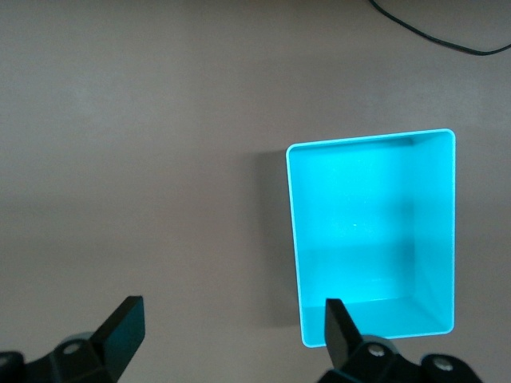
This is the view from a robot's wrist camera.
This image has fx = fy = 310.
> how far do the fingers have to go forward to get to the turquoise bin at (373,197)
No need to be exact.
0.38 meters
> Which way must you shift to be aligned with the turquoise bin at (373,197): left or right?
right
